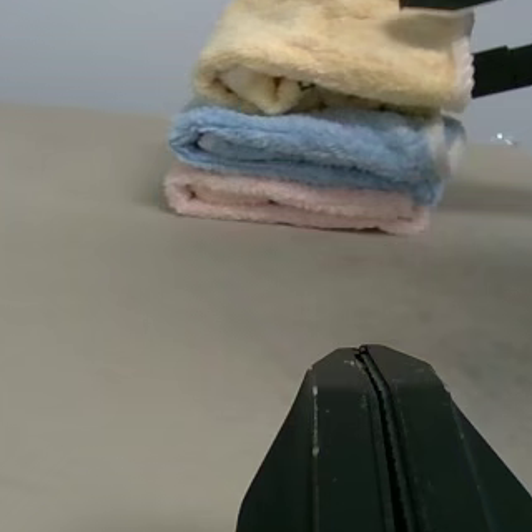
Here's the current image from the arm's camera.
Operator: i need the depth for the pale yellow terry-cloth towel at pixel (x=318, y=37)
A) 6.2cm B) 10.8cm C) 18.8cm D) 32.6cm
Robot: D) 32.6cm
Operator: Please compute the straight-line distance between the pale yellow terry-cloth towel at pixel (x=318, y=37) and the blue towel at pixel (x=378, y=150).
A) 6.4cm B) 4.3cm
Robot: A) 6.4cm
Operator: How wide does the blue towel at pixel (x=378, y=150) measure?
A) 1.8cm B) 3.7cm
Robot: B) 3.7cm
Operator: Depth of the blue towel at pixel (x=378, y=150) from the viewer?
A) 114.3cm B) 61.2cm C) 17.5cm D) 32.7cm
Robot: D) 32.7cm
